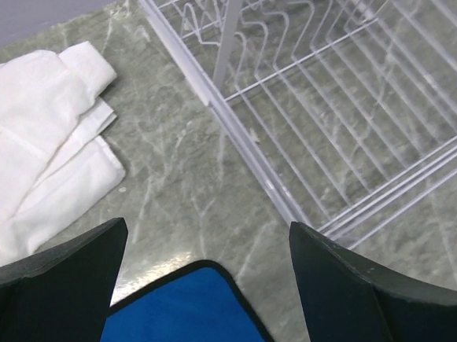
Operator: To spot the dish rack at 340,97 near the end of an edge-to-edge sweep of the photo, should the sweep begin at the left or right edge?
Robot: Left.
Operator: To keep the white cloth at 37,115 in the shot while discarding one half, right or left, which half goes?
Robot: Right.
